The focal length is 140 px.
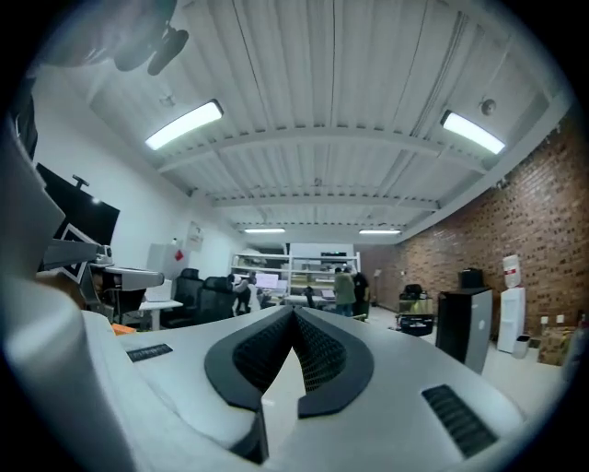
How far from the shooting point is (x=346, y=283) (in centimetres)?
405.4

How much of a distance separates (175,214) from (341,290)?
5350 millimetres

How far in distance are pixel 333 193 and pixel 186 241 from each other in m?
4.38

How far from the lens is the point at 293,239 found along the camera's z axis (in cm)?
655.0

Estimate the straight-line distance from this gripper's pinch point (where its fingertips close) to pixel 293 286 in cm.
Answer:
574.4

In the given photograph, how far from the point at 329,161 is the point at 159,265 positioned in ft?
13.31

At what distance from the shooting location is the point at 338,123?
175.0 centimetres

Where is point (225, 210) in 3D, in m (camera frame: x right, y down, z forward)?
(-2.527, -1.023, 5.297)

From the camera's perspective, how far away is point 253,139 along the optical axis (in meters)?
2.06

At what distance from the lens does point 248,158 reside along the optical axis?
266.8 centimetres

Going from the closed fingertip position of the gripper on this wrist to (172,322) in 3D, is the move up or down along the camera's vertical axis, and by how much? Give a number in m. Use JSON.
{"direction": "down", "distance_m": 1.053}

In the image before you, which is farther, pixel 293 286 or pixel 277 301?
pixel 293 286

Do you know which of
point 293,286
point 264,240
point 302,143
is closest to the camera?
point 302,143

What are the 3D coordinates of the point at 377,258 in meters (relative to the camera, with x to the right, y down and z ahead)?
(4.856, 1.214, 6.778)

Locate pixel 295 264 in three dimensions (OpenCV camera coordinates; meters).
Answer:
(0.346, 1.248, 6.160)

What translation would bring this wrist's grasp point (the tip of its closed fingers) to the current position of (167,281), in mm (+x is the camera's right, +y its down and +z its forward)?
(-1799, 631, 1564)

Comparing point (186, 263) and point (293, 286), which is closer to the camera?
point (186, 263)

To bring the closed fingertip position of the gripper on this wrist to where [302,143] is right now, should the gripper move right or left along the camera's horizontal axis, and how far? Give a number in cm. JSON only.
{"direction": "right", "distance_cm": 23.4}

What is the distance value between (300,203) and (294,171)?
1.13 metres

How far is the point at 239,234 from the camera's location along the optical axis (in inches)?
263.71

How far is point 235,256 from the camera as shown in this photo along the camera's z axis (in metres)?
6.58

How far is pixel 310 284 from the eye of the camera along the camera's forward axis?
549.9 centimetres

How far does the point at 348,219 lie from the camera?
561.3 cm

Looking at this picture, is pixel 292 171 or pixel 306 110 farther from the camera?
pixel 292 171

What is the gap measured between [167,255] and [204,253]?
2.00 meters

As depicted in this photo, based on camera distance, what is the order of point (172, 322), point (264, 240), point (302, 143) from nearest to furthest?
point (172, 322) → point (302, 143) → point (264, 240)

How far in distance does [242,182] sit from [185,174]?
1604 millimetres
